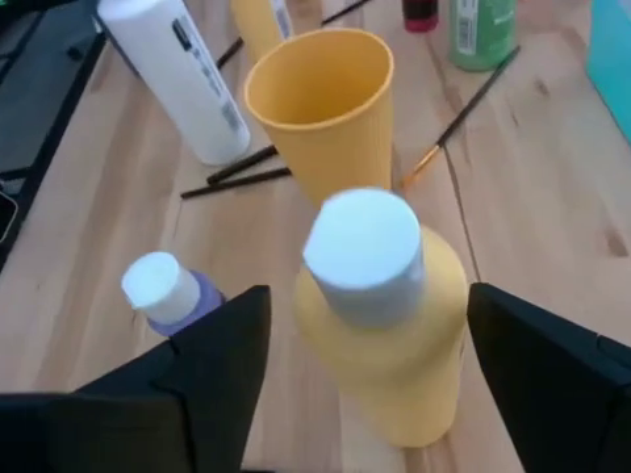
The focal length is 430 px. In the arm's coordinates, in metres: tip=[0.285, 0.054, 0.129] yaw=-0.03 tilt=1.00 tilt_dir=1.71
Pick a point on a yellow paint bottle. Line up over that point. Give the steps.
Yellow paint bottle: at (381, 283)
Going straight down, the gripper lands at: (380, 304)
Gap right in the image ≈ 0.003 m
Gap up in the image ≈ -0.006 m (as if seen from straight overhead; perspective puts the point's pixel above the landing spot)
Image right, in the arm's axes = (cos(yaw), sin(yaw)) = (cos(-0.03), sin(-0.03)) = (1.000, -0.030)
Image up, in the arm's axes = (-sin(yaw), cos(yaw)) = (0.030, 1.000)
Move = gap right × image right + gap up × image up = 0.003 × (1.000, -0.030) + (-0.006) × (0.030, 1.000) = (0.003, -0.006) m
Goal = tip + move = (0.285, 0.054) + (0.003, -0.006) = (0.288, 0.048) m
Length of the move = √(0.003² + (-0.006)²) = 0.007 m
Lined up before moving (within 0.02 m)? 0.007 < 0.02, so yes
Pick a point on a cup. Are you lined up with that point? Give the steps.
Cup: at (320, 80)
Going straight down, the gripper lands at: (380, 304)
Gap right in the image ≈ -0.038 m
Gap up in the image ≈ 0.181 m
Image right, in the arm's axes = (cos(yaw), sin(yaw)) = (cos(-0.03), sin(-0.03)) = (1.000, -0.030)
Image up, in the arm's axes = (-sin(yaw), cos(yaw)) = (0.030, 1.000)
Move = gap right × image right + gap up × image up = -0.038 × (1.000, -0.030) + 0.181 × (0.030, 1.000) = (-0.033, 0.182) m
Goal = tip + move = (0.285, 0.054) + (-0.033, 0.182) = (0.252, 0.236) m
Length of the move = √((-0.033)² + 0.182²) = 0.185 m
Lined up (within 0.02 m)? 0.185 ≥ 0.02, so no
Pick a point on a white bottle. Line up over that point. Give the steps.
White bottle: at (150, 25)
Going straight down, the gripper lands at: (380, 304)
Gap right in the image ≈ -0.131 m
Gap up in the image ≈ 0.201 m
Image right, in the arm's axes = (cos(yaw), sin(yaw)) = (cos(-0.03), sin(-0.03)) = (1.000, -0.030)
Image up, in the arm's axes = (-sin(yaw), cos(yaw)) = (0.030, 1.000)
Move = gap right × image right + gap up × image up = -0.131 × (1.000, -0.030) + 0.201 × (0.030, 1.000) = (-0.125, 0.205) m
Goal = tip + move = (0.285, 0.054) + (-0.125, 0.205) = (0.160, 0.259) m
Length of the move = √((-0.125)² + 0.205²) = 0.240 m
Lined up before moving (within 0.02 m)? 0.240 ≥ 0.02, so no
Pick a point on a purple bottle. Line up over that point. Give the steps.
Purple bottle: at (171, 293)
Going straight down, the gripper lands at: (380, 304)
Gap right in the image ≈ -0.095 m
Gap up in the image ≈ 0.034 m
Image right, in the arm's axes = (cos(yaw), sin(yaw)) = (cos(-0.03), sin(-0.03)) = (1.000, -0.030)
Image up, in the arm's axes = (-sin(yaw), cos(yaw)) = (0.030, 1.000)
Move = gap right × image right + gap up × image up = -0.095 × (1.000, -0.030) + 0.034 × (0.030, 1.000) = (-0.094, 0.037) m
Goal = tip + move = (0.285, 0.054) + (-0.094, 0.037) = (0.191, 0.091) m
Length of the move = √((-0.094)² + 0.037²) = 0.101 m
Lined up before moving (within 0.02 m)? 0.101 ≥ 0.02, so no
